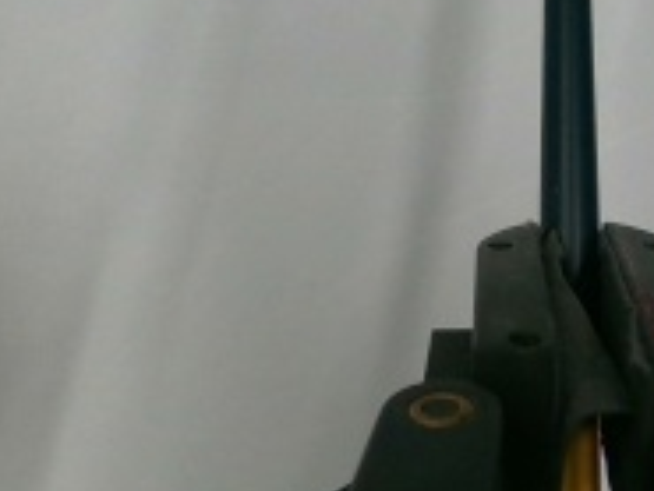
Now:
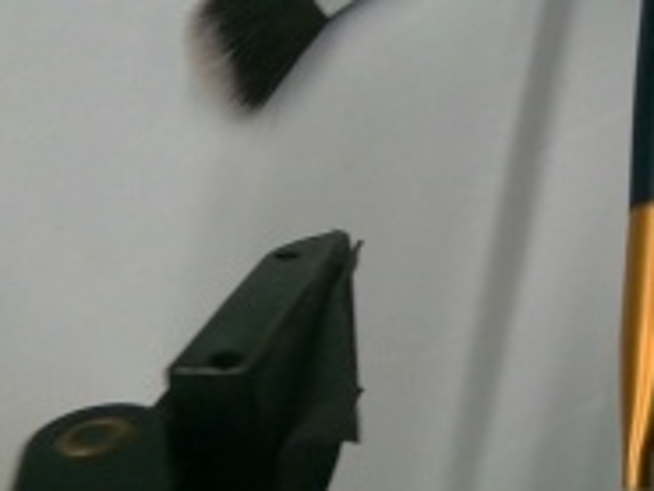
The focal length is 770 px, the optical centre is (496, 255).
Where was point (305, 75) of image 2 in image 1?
out of view
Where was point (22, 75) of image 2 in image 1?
out of view
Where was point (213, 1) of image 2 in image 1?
out of view
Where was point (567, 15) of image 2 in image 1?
out of view
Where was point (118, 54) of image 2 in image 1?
out of view
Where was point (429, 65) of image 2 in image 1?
out of view
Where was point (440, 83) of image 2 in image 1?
out of view
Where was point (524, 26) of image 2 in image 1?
out of view
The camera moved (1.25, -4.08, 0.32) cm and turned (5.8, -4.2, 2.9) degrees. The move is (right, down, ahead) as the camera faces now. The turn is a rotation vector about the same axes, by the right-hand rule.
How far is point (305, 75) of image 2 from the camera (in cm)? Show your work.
Same point in image 1: out of view, so can't triangulate
Depth ≈ 19.3 cm
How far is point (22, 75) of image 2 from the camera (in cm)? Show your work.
Same point in image 1: out of view, so can't triangulate
Depth ≈ 20.2 cm
